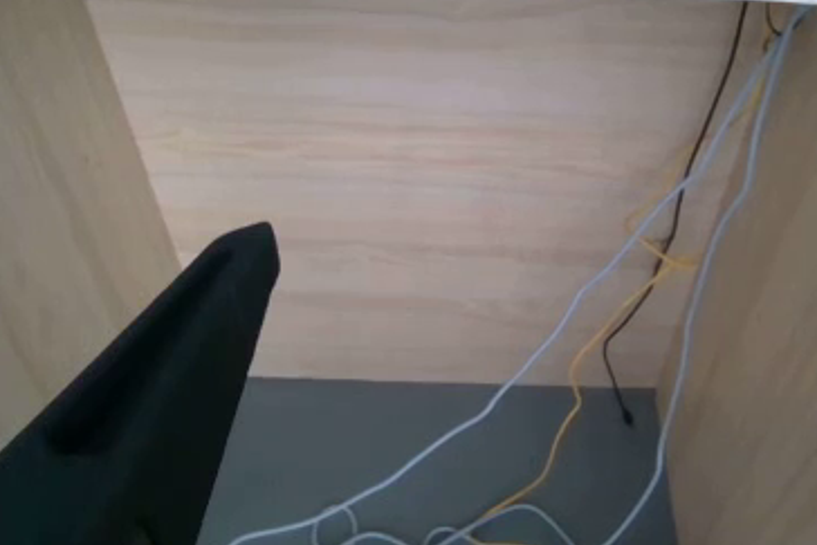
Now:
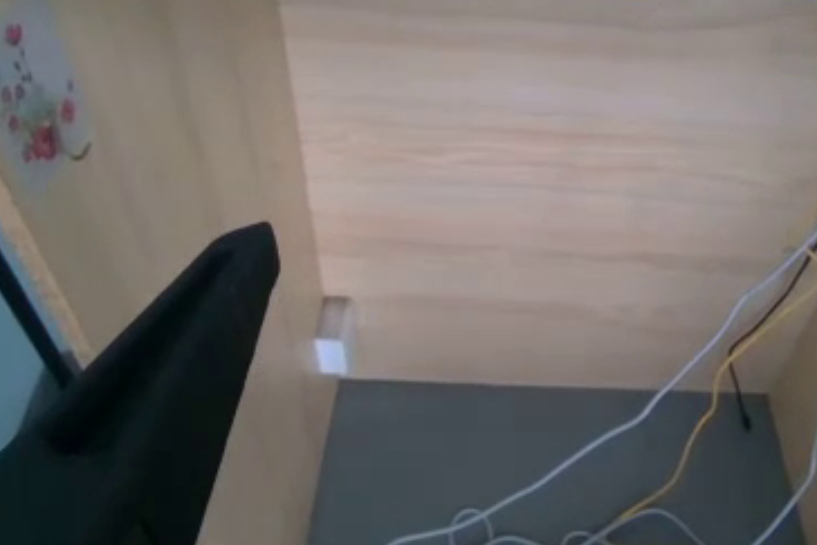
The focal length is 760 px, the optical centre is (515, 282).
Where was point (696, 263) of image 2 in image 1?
[555, 256]
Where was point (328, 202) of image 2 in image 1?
[174, 198]
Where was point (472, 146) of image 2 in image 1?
[305, 140]
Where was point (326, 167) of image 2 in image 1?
[164, 162]
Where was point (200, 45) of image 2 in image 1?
out of view
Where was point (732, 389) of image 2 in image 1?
[608, 383]
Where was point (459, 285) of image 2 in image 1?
[321, 281]
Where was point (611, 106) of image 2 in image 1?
[436, 98]
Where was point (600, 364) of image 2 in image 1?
[479, 360]
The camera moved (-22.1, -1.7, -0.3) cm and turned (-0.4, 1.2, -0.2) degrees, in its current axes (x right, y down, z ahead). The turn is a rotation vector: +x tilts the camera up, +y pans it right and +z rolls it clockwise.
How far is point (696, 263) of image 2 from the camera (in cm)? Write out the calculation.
Match in image 1: (555, 256)
Lens distortion: small
Corrected for the turn = (555, 256) rotated by (0.4, -1.2, 0.2) degrees = (539, 251)
Disparity in x = 539 - 696 = -157 px
Pixels from centre = 539 - 515 = 24 px
Depth = (focal length * move right - pixels from centre * move ahead) / disparity = (760 * (-22.1) - 24 * (-0.3)) / (-157) = (-16796 - (-7.2)) / (-157) = -16788.8 / (-157) = 106.9 cm
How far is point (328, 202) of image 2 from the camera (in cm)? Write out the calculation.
Match in image 1: (174, 198)
Lens distortion: small
Corrected for the turn = (174, 198) rotated by (0.4, -1.2, 0.2) degrees = (155, 191)
Disparity in x = 155 - 328 = -173 px
Pixels from centre = 155 - 515 = -360 px
Depth = (focal length * move right - pixels from centre * move ahead) / disparity = (760 * (-22.1) - (-360) * (-0.3)) / (-173) = (-16796 - 108) / (-173) = -16904 / (-173) = 97.7 cm
